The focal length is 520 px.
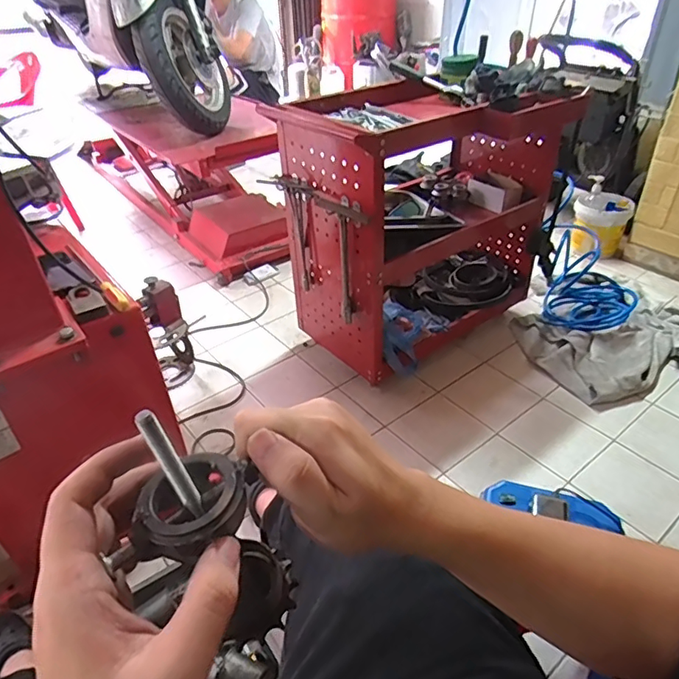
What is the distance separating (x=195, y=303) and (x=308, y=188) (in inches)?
33.12

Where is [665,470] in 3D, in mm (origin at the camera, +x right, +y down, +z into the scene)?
(804, 322, 1279)

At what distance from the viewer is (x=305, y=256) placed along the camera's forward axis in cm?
144.0

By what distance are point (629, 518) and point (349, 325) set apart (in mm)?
797

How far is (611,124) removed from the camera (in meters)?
2.148

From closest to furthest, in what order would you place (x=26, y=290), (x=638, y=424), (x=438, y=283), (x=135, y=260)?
(x=26, y=290)
(x=638, y=424)
(x=438, y=283)
(x=135, y=260)

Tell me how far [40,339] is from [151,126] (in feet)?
5.871

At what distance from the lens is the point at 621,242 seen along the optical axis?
221.5 centimetres

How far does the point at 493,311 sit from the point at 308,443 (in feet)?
5.337

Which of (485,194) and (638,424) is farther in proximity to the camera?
(485,194)

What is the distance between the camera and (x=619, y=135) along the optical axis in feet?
7.149

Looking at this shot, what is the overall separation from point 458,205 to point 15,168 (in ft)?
4.013

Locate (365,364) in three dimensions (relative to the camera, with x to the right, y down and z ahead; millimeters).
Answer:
(72, 70, 1427)

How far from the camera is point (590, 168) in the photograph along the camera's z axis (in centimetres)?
242.5

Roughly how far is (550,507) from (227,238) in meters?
1.587

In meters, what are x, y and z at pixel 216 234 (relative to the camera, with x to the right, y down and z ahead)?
(-0.498, -0.426, 2.105)

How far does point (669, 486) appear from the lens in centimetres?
124.2

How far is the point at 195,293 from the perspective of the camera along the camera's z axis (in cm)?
200.5

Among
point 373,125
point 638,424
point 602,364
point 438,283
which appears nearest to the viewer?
point 373,125

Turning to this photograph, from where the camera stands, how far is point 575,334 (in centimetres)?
167.7

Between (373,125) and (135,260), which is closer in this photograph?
(373,125)

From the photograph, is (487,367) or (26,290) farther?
(487,367)

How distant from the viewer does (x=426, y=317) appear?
1.613m
